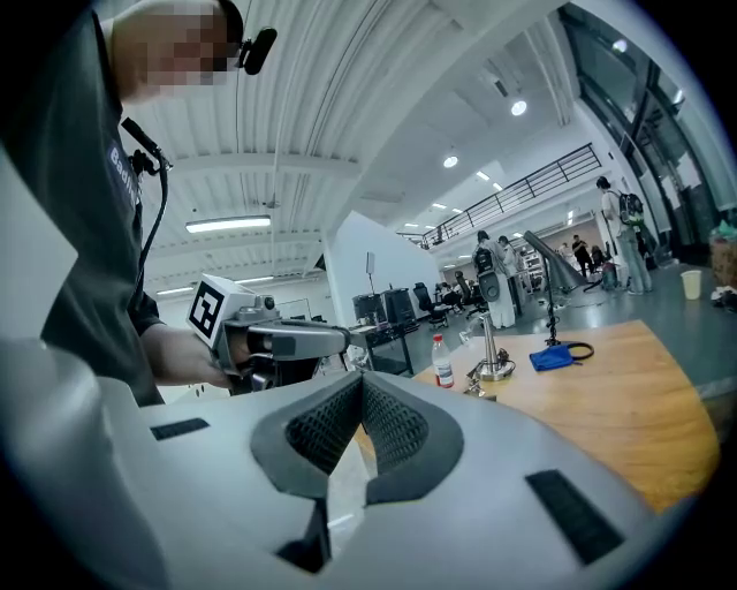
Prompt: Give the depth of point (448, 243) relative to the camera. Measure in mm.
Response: 5166

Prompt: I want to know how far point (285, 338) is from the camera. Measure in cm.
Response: 16.2

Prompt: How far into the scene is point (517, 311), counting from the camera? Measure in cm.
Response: 259.0

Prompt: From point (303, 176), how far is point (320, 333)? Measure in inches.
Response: 99.5

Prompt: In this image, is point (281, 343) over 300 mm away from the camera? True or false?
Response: false

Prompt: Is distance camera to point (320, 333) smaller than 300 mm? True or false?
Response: true

